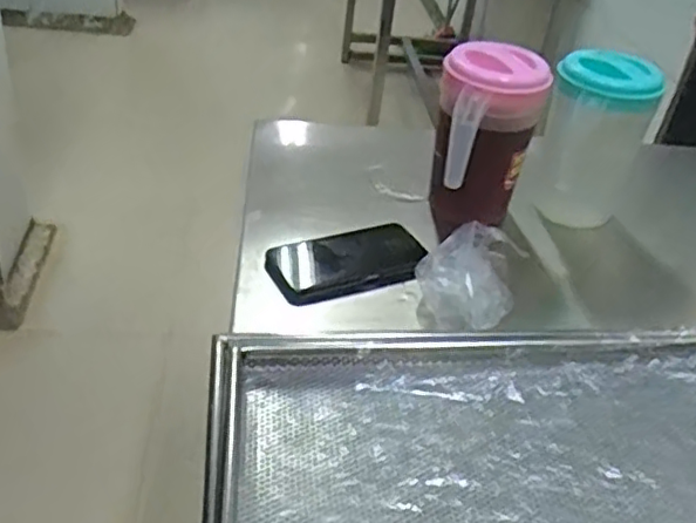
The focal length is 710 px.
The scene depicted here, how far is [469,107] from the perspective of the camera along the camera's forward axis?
2.385ft

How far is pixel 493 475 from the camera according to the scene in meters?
0.518

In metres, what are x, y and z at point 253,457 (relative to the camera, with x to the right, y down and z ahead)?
(-0.068, 0.142, 0.513)

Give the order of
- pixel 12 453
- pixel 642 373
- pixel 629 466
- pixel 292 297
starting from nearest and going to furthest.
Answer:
pixel 629 466
pixel 642 373
pixel 292 297
pixel 12 453

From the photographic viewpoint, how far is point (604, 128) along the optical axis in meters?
0.763

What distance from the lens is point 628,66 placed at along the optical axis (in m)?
0.758

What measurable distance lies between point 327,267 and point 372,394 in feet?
0.621

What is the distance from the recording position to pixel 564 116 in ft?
2.582

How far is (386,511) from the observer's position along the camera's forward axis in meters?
0.490

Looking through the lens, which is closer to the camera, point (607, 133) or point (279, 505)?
point (279, 505)

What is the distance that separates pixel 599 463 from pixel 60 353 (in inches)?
62.45

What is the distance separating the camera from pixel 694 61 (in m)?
1.840

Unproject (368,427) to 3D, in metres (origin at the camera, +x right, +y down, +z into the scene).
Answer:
(0.016, 0.130, 0.554)

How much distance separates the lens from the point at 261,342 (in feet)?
1.959

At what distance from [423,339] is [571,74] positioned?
0.374 m

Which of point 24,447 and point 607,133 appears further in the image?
point 24,447

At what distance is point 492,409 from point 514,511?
0.096 meters

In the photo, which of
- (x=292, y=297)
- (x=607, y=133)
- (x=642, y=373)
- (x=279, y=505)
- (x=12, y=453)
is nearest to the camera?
(x=279, y=505)

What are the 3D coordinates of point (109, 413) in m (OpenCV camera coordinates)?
(-0.617, 0.393, 1.834)

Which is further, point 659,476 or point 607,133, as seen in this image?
point 607,133

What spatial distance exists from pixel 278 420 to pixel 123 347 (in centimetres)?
140.1

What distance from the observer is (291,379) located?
1.919 feet

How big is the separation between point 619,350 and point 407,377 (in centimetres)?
19.3
